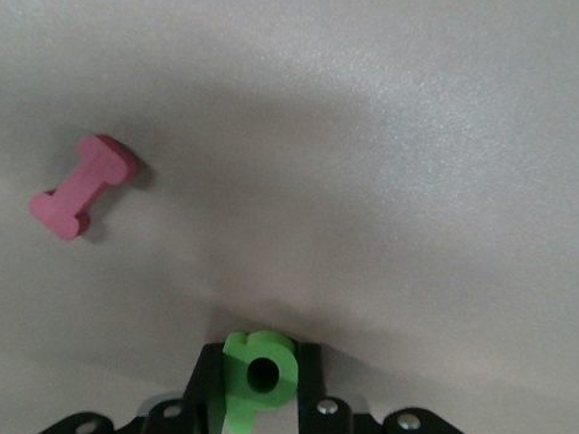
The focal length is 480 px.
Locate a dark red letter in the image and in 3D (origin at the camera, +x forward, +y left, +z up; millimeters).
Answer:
[81,187], at (141, 62, 9)

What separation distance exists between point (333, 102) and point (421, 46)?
0.031 m

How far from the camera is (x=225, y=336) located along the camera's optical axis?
15.7 centimetres

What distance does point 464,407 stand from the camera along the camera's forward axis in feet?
0.527

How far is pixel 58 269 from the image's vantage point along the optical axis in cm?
15.2

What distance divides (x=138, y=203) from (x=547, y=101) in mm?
130

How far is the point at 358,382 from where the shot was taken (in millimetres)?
159

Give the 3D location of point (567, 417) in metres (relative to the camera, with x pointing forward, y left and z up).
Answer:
(0.161, -0.094, -0.067)

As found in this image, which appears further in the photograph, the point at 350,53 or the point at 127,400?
the point at 127,400

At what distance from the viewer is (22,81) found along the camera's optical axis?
0.142m

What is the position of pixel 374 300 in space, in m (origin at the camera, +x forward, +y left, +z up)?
(0.154, -0.027, -0.027)

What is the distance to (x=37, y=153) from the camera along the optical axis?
0.146 meters

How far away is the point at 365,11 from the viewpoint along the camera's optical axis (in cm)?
13.8

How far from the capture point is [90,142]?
13.8cm

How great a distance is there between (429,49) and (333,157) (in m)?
0.043
